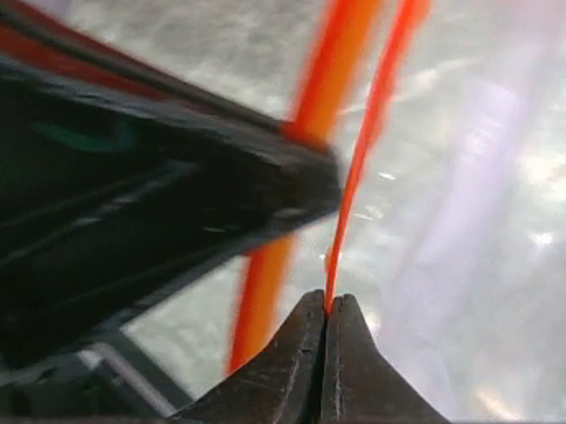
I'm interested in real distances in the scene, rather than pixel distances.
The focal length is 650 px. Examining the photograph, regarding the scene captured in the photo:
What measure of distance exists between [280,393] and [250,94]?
0.404 metres

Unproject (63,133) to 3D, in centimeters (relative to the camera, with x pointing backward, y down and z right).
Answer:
(-12.2, -1.4, -3.9)

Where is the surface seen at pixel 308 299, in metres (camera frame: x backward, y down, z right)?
(-0.144, 0.020, 0.006)

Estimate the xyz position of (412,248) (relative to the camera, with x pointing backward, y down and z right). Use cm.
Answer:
(-37.5, 2.2, 7.6)

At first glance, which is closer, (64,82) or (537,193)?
(64,82)

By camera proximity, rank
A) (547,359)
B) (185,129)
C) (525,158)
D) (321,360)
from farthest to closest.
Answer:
(525,158) > (547,359) > (185,129) > (321,360)

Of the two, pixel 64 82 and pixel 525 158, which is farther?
pixel 525 158

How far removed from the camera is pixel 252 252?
0.510 ft

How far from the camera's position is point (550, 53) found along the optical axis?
34.5cm

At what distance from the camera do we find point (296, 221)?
0.479 ft

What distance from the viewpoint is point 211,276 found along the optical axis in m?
0.468

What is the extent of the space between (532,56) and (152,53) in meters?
0.321

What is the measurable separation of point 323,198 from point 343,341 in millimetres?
44

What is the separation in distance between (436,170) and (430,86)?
2.09 inches

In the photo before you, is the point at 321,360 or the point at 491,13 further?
the point at 491,13

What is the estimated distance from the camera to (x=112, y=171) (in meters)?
0.128

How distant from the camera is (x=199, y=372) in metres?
0.459

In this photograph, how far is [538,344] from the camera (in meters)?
0.321

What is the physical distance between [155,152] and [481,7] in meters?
0.306

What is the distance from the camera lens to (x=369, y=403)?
0.274 ft

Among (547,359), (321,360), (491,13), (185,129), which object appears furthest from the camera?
(491,13)

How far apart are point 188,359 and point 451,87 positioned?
26.0cm

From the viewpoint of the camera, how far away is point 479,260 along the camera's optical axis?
1.146ft
